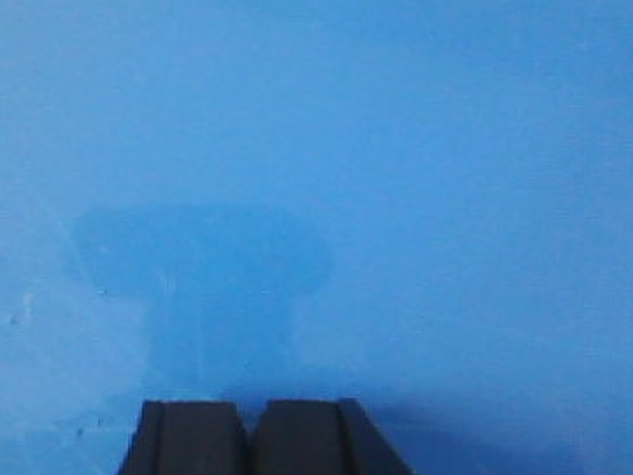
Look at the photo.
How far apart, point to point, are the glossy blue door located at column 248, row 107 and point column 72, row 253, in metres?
0.036 m.

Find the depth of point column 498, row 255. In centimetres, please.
13.6 cm.

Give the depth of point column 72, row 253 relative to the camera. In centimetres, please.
13.2 cm.

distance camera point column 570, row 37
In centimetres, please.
14.1 cm.

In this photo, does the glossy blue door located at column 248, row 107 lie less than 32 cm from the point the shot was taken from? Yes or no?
Yes.

